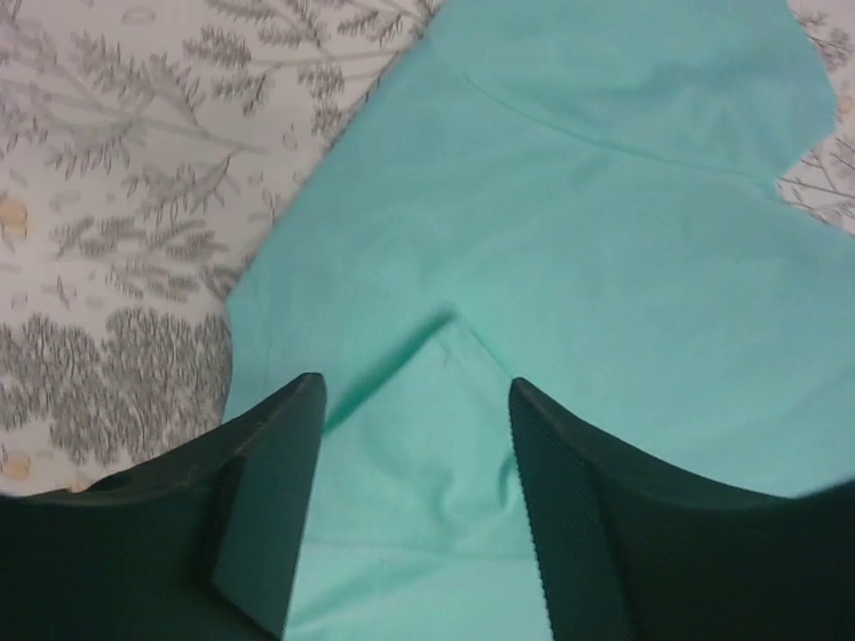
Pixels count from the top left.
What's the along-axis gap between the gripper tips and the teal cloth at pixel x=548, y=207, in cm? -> About 11.7 centimetres, forward only.
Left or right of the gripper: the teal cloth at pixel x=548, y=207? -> Right, I think.
